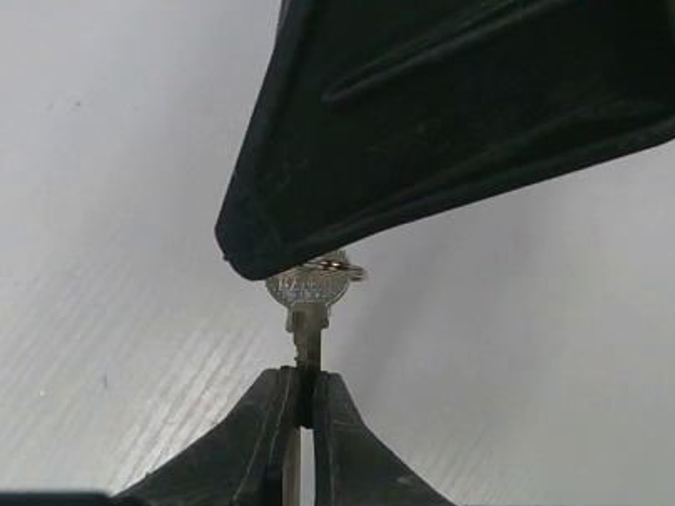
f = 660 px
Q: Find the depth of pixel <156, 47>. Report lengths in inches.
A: 11.1 inches
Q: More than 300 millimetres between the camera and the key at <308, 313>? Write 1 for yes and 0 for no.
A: 0
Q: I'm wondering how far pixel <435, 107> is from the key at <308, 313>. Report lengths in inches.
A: 2.3 inches
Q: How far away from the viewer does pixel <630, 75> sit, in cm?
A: 10.0 centimetres
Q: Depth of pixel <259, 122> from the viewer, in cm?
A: 11.0 centimetres
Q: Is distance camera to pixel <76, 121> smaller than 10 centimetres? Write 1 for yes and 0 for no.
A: 0
